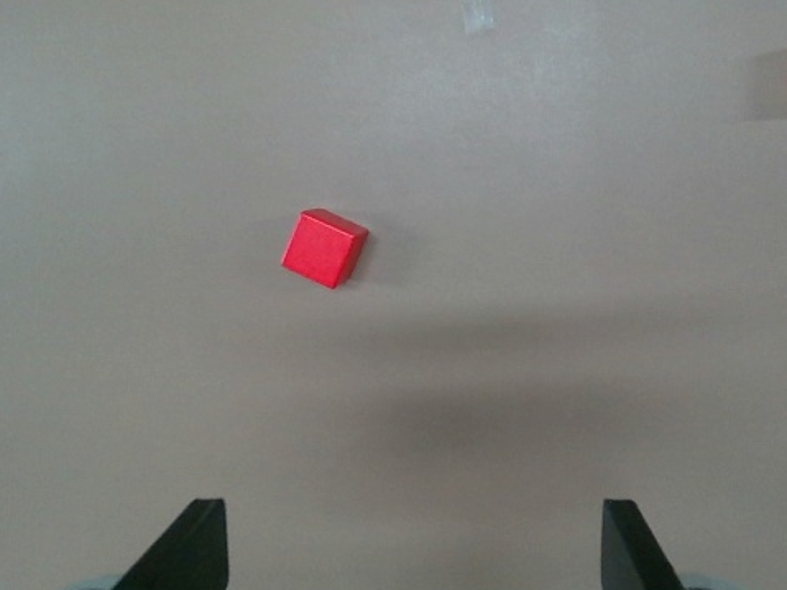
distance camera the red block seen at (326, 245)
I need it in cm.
approx. 50.6 centimeters
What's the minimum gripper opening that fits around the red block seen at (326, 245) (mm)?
approx. 53 millimeters
